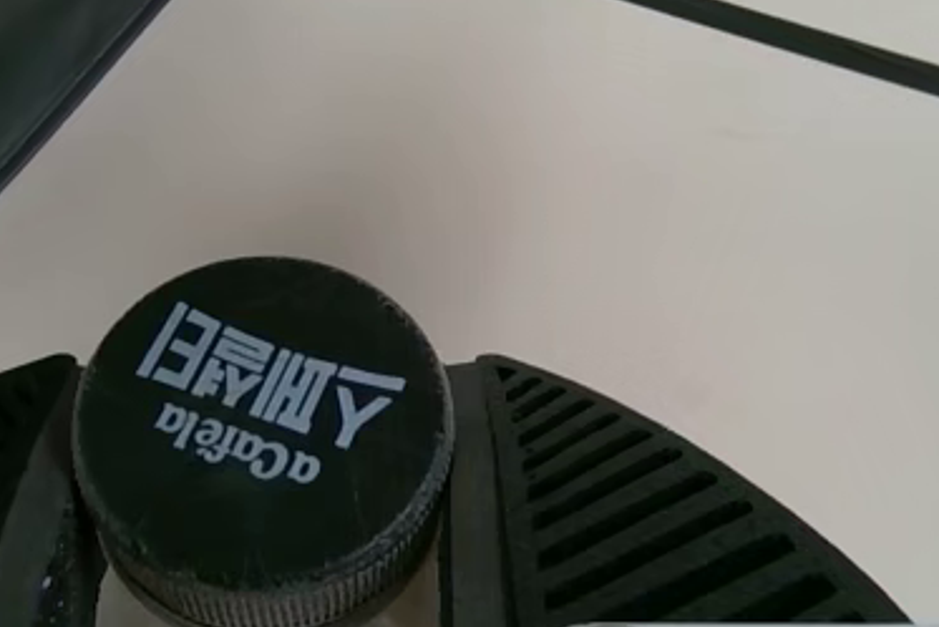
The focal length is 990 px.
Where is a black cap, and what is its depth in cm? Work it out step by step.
Location: (263, 409)
Edge pixels: (76, 448), (451, 448)
Size in pixels = 451 − 76 = 375 px
Physical size ≈ 3.9 cm
Depth = focal length × physical size ÷ size in pixels = 990 × 3.9 ÷ 375 = 10.3 cm
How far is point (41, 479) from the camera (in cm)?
10.0
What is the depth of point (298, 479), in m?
0.099
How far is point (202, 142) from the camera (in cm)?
34.5
